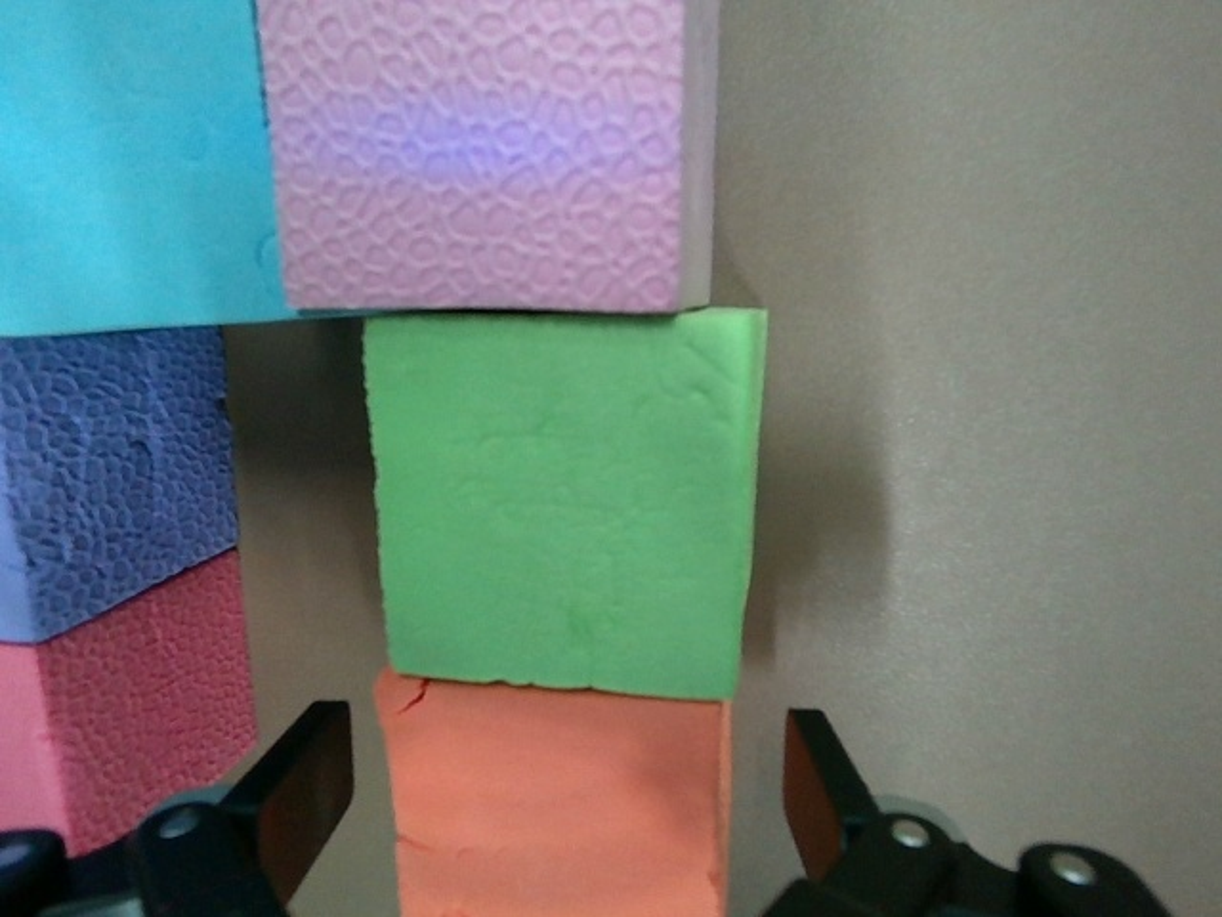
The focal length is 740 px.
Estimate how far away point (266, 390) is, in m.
0.184
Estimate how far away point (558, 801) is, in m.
0.128
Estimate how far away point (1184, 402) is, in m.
0.147
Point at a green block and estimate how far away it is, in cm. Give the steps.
Position in the image: (566, 457)
Edges: (377, 503), (753, 503)
Size in pixels = 753 - 377 = 376 px
Real size ≈ 6.0 cm
Distance = focal length · real size / size in pixels = 740 · 6.0 / 376 = 11.8 cm
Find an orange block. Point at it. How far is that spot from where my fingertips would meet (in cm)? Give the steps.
Where the fingertips would meet: at (570, 746), depth ≈ 16.4 cm
Orange block: at (562, 803), depth ≈ 12.7 cm
Forward = object depth - fingertip depth = 12.7 - 16.4 = -3.7 cm
Right of the fingertips ≈ 0.1 cm
Down from the fingertips ≈ -0.4 cm
Distance = √(forward² + right² + down²) = √((-3.7)² + 0.1² + (-0.4)²) = 3.7 cm
